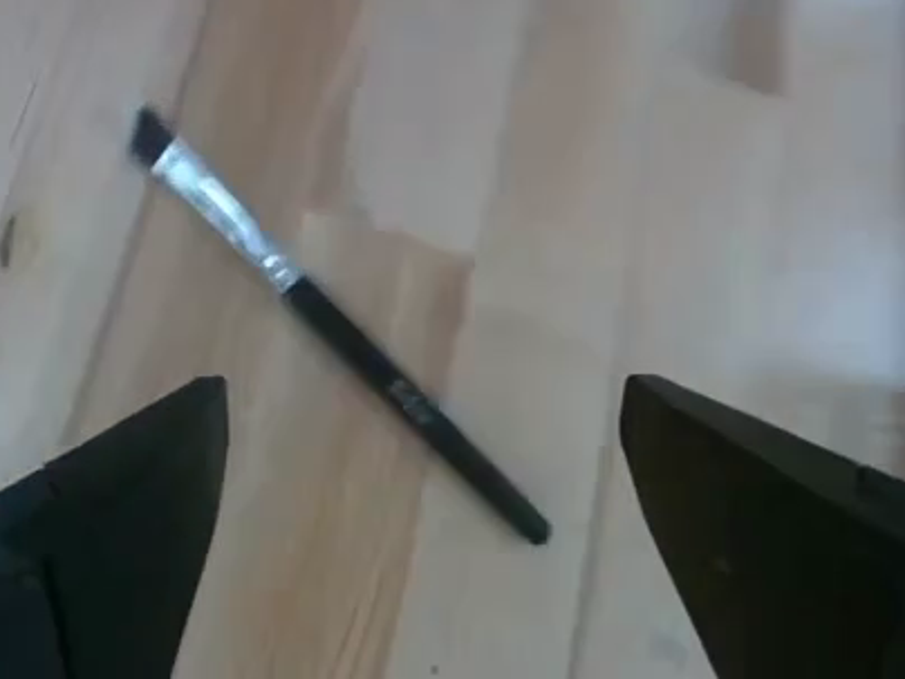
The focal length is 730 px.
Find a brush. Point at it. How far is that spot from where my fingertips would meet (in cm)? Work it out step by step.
Where the fingertips would meet: pixel (440, 409), depth ~ 11.0 cm
Brush: pixel (160, 151), depth ~ 15.9 cm
Ahead = object depth - fingertip depth = 15.9 - 11.0 = 4.9 cm
Right of the fingertips ~ -5.7 cm
Down from the fingertips ~ -4.8 cm
Straight-line distance = sqrt(ahead**2 + right**2 + down**2) = sqrt(4.9**2 + (-5.7)**2 + (-4.8)**2) = 8.9 cm
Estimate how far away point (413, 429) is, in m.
0.16
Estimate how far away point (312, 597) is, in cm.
15.1
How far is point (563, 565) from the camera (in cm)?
16.9
